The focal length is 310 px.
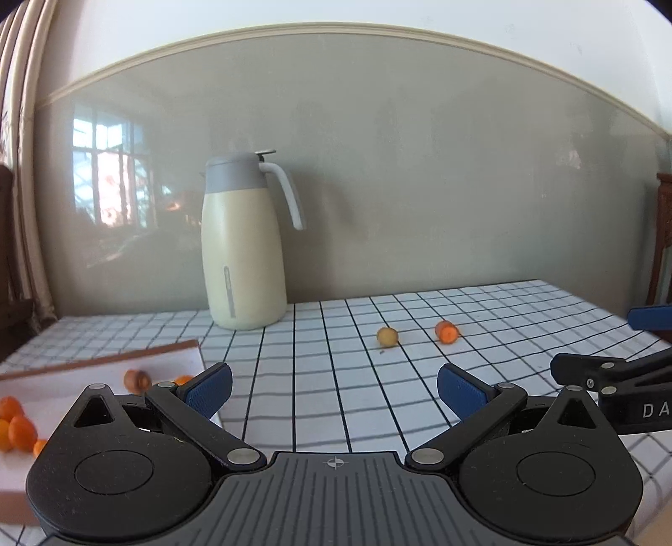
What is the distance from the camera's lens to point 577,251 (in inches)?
26.17

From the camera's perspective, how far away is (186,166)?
52.4 centimetres

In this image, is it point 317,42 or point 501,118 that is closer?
point 317,42

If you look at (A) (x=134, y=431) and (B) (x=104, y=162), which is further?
(B) (x=104, y=162)

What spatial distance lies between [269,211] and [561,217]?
697mm

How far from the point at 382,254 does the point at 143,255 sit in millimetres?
489

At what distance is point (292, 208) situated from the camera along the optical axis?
0.453m

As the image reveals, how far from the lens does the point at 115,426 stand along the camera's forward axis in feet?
0.199

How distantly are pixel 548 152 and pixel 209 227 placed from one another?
76.1 centimetres

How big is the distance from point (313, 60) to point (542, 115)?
551mm

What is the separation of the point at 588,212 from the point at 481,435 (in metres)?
0.905

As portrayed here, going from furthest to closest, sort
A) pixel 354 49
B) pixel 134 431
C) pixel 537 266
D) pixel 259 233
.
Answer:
pixel 537 266, pixel 354 49, pixel 259 233, pixel 134 431

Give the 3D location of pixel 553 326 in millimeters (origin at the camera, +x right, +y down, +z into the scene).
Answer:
(346, 58, 411)

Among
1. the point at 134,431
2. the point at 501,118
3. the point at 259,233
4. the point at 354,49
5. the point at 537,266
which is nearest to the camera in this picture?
the point at 134,431

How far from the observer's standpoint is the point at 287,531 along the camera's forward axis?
0.131 feet

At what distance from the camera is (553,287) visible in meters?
0.573

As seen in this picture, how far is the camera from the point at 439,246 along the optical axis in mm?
620

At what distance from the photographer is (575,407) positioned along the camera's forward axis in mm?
71

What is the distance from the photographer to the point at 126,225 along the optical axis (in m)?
0.538

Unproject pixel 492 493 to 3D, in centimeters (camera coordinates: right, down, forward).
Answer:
(3.0, 3.9, 4.5)

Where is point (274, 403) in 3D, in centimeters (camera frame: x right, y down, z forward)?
(-6.3, 11.7, 30.5)

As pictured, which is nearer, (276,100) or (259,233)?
(259,233)

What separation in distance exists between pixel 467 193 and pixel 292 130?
373 millimetres
